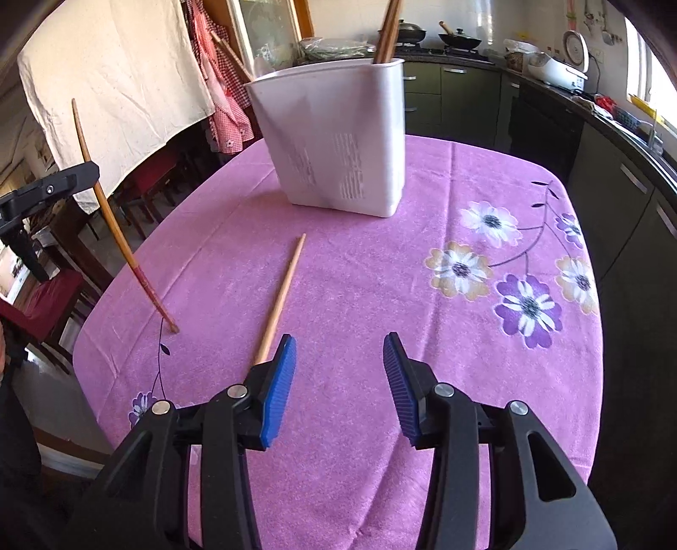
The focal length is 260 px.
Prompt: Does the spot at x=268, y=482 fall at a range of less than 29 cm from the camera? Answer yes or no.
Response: Yes

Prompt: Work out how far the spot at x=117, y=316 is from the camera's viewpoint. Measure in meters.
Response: About 0.243 m from the camera.

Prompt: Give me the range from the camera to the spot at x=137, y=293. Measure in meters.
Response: Looks like 0.261 m.

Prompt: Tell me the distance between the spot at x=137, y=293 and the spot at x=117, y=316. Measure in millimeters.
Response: Close to 44 mm.

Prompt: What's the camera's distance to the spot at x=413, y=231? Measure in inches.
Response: The spot at x=413, y=231 sits about 9.7 in away.

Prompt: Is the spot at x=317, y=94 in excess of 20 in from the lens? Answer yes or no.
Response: No

